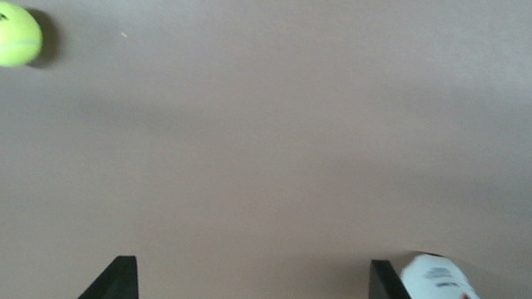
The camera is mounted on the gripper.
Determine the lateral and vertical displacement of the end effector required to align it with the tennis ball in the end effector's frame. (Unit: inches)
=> 10.8 inches to the left and 5.6 inches up to line up with the tennis ball.
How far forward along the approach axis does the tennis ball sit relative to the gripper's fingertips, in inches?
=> Around 10.0 inches forward.
